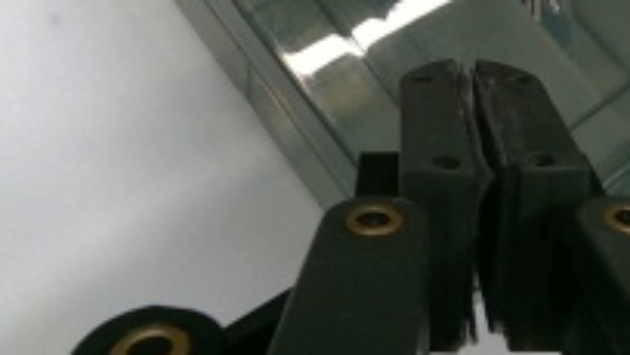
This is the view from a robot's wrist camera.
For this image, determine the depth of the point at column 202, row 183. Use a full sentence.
The photo places the point at column 202, row 183 at a depth of 15.9 centimeters.
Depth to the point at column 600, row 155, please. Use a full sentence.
Relative to the camera, the point at column 600, row 155 sits at a depth of 11.5 centimeters.
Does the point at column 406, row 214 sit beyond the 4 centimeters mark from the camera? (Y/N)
Y
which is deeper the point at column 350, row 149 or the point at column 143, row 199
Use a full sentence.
Depth comparison of the point at column 350, row 149 and the point at column 143, row 199: the farther is the point at column 143, row 199.
